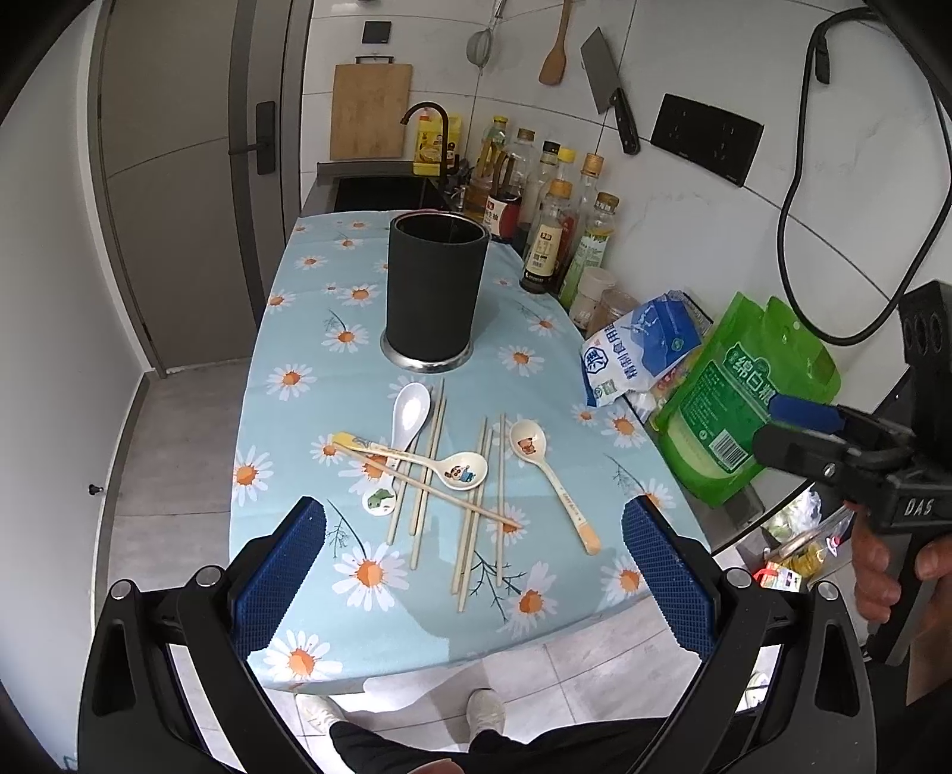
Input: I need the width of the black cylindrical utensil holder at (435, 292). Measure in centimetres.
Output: about 10.2cm
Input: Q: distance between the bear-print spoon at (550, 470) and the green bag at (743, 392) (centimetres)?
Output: about 22.3cm
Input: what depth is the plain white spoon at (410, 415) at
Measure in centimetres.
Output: about 37.0cm
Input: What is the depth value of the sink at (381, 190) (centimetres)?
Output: about 107.6cm
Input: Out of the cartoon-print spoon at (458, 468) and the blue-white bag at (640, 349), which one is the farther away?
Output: the blue-white bag
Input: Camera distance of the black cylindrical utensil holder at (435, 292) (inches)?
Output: about 14.4in
